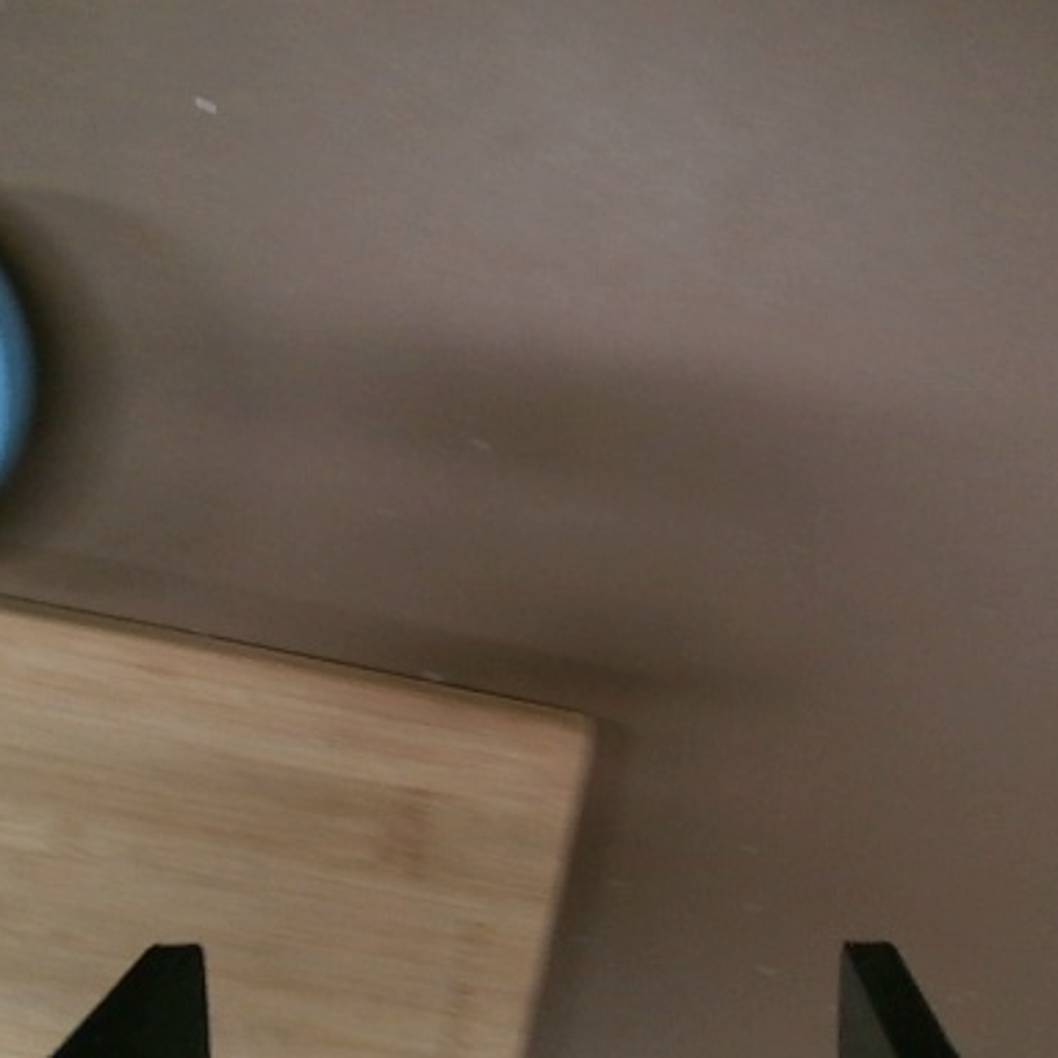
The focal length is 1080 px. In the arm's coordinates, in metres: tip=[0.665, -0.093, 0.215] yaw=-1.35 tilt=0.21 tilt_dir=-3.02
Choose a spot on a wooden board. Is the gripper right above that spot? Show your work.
Wooden board: pixel (353, 832)
Spot straight below the gripper: (574, 558)
Gap right in the image ≈ -0.082 m
Gap up in the image ≈ -0.096 m
Image right, in the arm's axes = (cos(yaw), sin(yaw)) = (cos(-1.35), sin(-1.35)) = (0.219, -0.976)
Image up, in the arm's axes = (-sin(yaw), cos(yaw)) = (0.976, 0.219)
Move = gap right * image right + gap up * image up = -0.082 * (0.219, -0.976) + (-0.096) * (0.976, 0.219) = (-0.112, 0.059) m
New position = tip + move = (0.665, -0.093) + (-0.112, 0.059) = (0.553, -0.034) m
Length of the move = sqrt((-0.112)^2 + 0.059^2) = 0.127 m
Lined up (within 0.02 m)? 0.127 >= 0.02, so no
